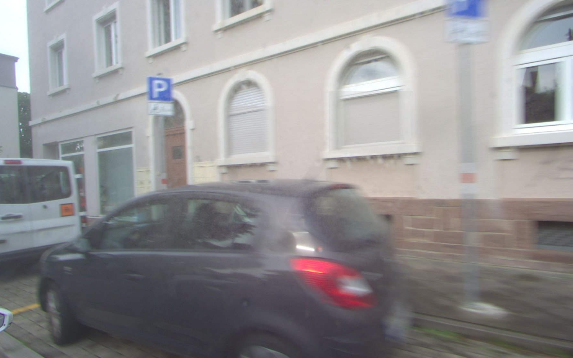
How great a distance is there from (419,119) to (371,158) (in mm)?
956

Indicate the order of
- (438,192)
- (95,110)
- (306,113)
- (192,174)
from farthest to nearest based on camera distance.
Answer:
(95,110) > (192,174) > (306,113) > (438,192)

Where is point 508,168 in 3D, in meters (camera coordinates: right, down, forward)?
(3.17, -0.14, 4.45)

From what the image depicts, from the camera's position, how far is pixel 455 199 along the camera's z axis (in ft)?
15.7

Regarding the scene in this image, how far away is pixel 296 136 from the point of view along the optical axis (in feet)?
20.7

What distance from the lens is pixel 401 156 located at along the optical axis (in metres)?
5.20

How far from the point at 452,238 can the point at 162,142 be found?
759 cm

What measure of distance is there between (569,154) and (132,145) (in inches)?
392

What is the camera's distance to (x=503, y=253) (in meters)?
4.39

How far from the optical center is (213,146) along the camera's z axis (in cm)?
760

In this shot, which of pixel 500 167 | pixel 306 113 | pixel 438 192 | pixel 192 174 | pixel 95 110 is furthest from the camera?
pixel 95 110

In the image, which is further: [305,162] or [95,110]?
[95,110]

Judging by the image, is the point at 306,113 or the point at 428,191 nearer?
the point at 428,191

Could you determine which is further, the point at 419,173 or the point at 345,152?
the point at 345,152

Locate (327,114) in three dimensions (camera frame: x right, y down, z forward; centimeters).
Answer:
(77, -115, 590)

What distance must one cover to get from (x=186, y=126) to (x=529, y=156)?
7066mm

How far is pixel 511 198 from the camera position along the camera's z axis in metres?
4.43

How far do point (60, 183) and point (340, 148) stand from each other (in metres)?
5.64

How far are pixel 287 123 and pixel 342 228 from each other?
13.4ft

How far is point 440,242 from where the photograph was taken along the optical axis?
16.0 ft

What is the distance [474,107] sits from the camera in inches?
177

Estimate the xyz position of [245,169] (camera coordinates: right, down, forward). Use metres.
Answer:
(-0.94, -0.20, 7.15)

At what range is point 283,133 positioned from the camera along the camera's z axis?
21.3ft
